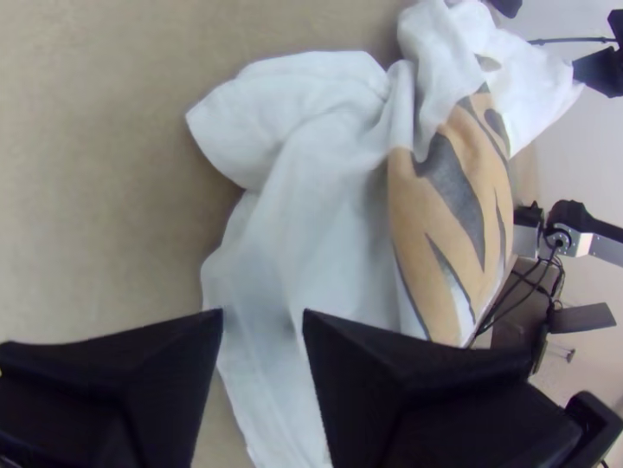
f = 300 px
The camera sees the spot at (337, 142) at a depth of 132 mm.
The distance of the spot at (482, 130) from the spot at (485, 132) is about 2 mm.
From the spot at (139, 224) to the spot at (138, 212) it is 6 mm.
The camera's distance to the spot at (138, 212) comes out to 127 mm.
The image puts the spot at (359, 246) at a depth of 137 mm.
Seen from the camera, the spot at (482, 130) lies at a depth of 127 mm.
